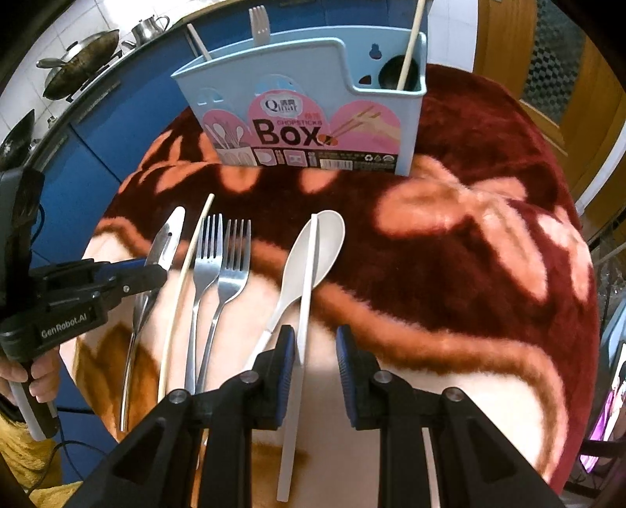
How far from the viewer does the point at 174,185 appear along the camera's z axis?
8.31 inches

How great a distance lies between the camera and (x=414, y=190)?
6.15 inches

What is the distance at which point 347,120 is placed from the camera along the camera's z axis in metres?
0.138

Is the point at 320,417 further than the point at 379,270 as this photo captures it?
No

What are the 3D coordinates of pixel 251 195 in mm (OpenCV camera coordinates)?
(-50, -60, 181)

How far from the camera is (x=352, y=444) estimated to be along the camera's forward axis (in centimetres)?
10.2

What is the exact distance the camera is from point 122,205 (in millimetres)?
233

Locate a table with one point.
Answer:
(488, 187)

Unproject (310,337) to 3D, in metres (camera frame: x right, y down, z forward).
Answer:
(-0.002, 0.036, 0.129)

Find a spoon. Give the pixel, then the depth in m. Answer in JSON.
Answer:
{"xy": [330, 240], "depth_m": 0.139}

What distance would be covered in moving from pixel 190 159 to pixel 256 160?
0.134m

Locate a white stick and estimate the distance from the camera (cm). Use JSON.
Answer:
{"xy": [308, 273], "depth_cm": 13.4}

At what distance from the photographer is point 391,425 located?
2.19 inches

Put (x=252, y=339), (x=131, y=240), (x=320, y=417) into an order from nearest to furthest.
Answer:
1. (x=320, y=417)
2. (x=252, y=339)
3. (x=131, y=240)

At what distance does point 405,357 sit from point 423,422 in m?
0.053

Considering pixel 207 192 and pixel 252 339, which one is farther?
pixel 207 192

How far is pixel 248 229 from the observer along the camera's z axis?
0.513ft

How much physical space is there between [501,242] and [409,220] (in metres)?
0.070

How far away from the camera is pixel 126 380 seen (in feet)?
0.446

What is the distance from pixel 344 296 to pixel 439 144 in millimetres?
178
